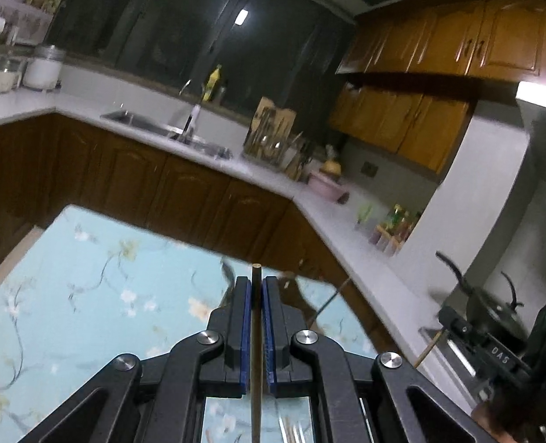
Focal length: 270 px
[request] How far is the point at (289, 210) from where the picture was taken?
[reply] approximately 5.2 ft
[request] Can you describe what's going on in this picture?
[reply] A gripper with black jointed arms is held over a table with a light blue floral covering in a kitchen. Behind it, a pale countertop with a sink and assorted kitchenware runs along the walls, with wooden cabinets above and below. The windows are dark, and a pan or pot with a dark handle is on the right.
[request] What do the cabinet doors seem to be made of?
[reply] Brown wood
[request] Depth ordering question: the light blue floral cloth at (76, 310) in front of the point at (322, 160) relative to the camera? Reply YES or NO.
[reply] YES
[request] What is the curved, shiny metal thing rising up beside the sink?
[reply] It looks like a kitchen faucet.
